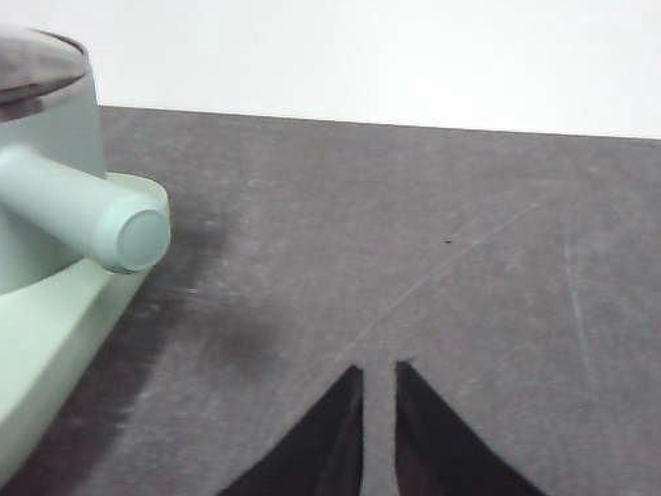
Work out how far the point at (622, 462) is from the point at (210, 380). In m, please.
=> about 0.211 m
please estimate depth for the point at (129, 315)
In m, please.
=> about 0.371 m
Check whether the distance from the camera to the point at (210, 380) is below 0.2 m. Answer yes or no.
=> no
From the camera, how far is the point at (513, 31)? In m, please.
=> about 0.657 m
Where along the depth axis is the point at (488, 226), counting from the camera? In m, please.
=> about 0.490 m
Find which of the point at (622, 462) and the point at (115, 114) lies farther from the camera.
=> the point at (115, 114)
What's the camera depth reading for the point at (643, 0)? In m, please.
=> about 0.628 m
